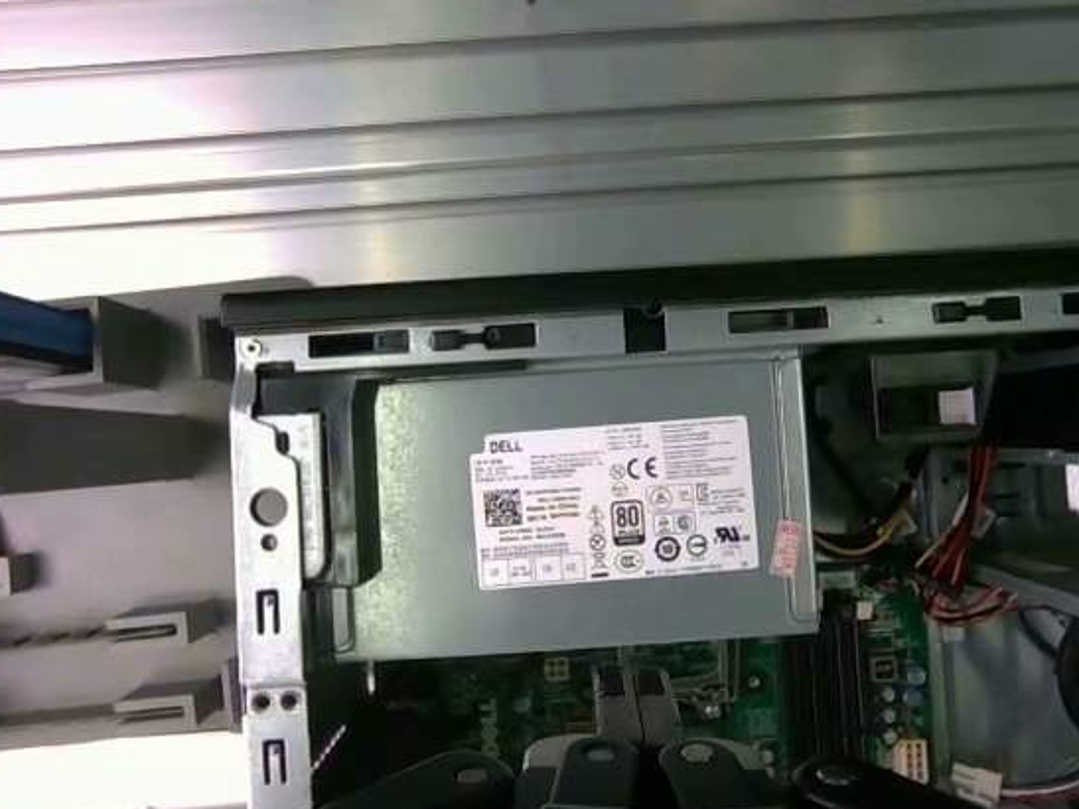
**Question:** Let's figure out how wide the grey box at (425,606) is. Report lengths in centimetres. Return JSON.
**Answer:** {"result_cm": 7.6}

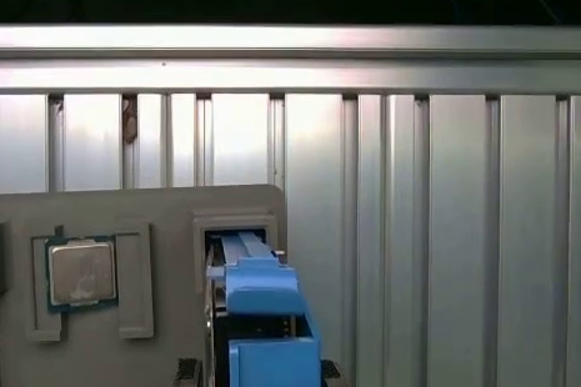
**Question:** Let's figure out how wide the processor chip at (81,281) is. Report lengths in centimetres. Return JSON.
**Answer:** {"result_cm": 3.2}

